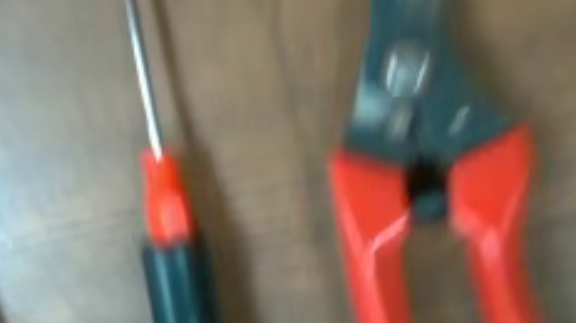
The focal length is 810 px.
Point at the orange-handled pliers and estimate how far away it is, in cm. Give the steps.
Pixel: (433, 157)
Opposite edges: (333, 187), (529, 152)
Apparent span = √((529 - 333)² + (187 - 152)²) = 199 px
Actual span ≈ 5.0 cm
Depth = focal length · actual span / apparent span = 810 · 5.0 / 199 = 20.4 cm
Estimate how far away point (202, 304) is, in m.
0.211
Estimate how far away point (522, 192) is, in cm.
20.0
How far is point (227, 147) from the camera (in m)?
0.220
